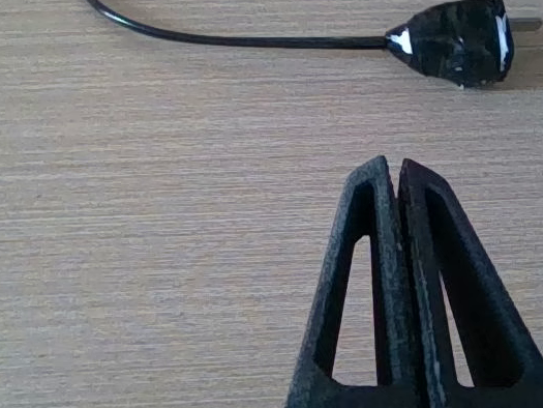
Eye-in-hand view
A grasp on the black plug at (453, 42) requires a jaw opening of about 3.1cm.
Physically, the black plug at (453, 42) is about 4.6cm in length.
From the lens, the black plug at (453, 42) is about 25.5cm away.
